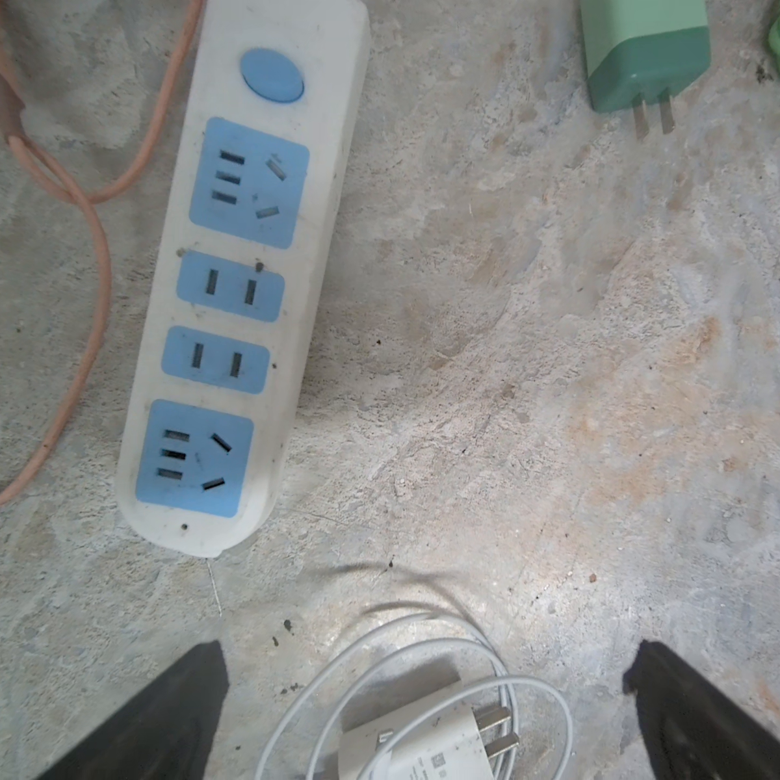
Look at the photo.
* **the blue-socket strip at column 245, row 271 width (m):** 0.016
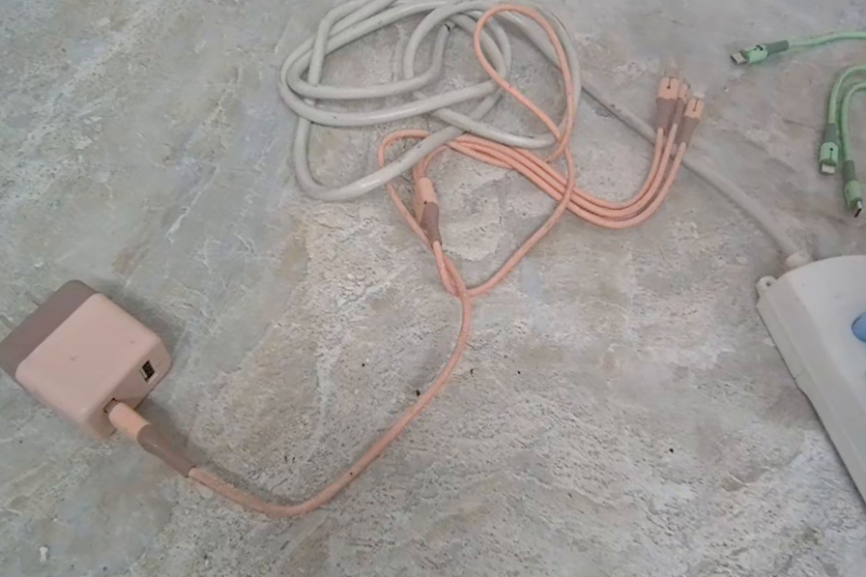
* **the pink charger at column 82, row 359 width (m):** 0.051
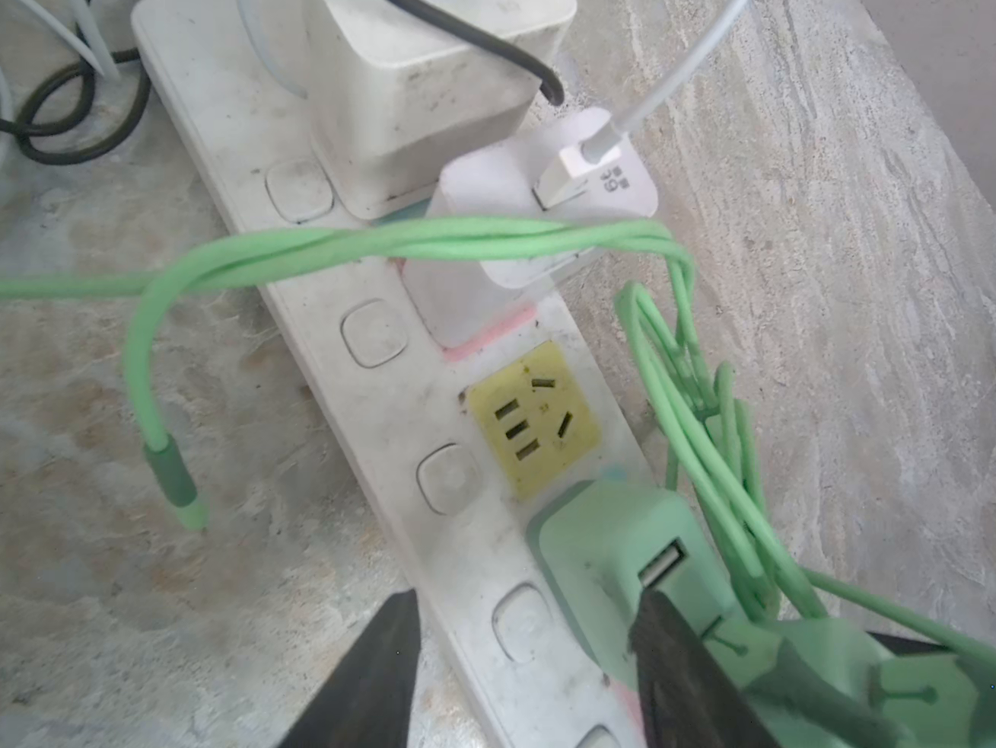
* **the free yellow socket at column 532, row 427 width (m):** 0.034
